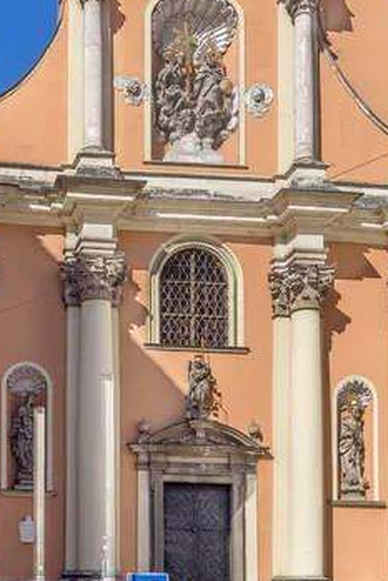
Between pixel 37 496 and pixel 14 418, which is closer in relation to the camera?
pixel 37 496

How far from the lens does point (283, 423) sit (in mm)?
32887

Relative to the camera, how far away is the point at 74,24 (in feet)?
110

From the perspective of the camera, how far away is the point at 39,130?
33.1 metres

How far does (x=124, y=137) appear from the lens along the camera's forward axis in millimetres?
33234

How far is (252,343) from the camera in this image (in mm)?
33188

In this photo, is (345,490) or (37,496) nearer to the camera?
(37,496)

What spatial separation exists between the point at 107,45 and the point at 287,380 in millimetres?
7186

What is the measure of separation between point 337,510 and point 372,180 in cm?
639

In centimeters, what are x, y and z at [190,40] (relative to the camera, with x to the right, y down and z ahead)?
(-6, -487, 3412)

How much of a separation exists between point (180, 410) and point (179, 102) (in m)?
5.91

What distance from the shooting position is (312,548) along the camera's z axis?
1253 inches

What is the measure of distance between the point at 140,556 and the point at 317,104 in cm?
925

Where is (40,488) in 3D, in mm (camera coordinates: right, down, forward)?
(-2081, 2688, 24025)

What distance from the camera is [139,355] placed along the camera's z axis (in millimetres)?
32553

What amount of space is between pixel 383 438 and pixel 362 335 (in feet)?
6.50

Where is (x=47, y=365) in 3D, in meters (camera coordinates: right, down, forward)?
(-2.69, 1.37, 32.36)

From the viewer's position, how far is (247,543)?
32670mm

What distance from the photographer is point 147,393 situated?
32.5m

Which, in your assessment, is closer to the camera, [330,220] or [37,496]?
[37,496]

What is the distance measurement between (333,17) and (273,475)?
942 cm
